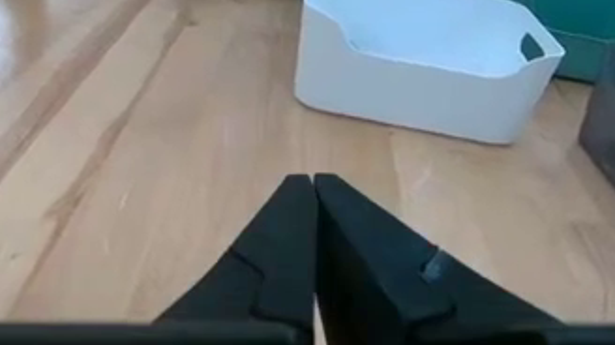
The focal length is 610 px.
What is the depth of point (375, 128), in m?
0.444
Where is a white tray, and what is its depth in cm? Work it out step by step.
Location: (465, 83)
Opposite edges: (303, 32), (549, 80)
Apparent size = sqrt((549 - 303)**2 + (80 - 32)**2) = 251 px
Physical size ~ 18.0 cm
Distance = focal length * physical size / apparent size = 610 * 18.0 / 251 = 43.7 cm
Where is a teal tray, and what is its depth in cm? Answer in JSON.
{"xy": [595, 12], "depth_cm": 70.0}
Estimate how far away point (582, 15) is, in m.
0.702
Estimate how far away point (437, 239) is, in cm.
34.8
